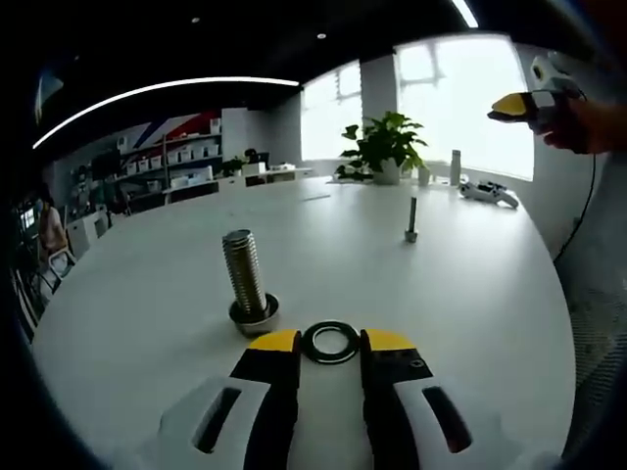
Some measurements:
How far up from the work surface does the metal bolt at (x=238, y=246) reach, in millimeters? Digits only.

65

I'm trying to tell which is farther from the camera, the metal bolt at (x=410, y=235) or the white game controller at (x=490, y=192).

white game controller

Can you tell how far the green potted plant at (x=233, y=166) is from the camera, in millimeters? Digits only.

2882

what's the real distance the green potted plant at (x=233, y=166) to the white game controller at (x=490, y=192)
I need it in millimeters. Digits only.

3248

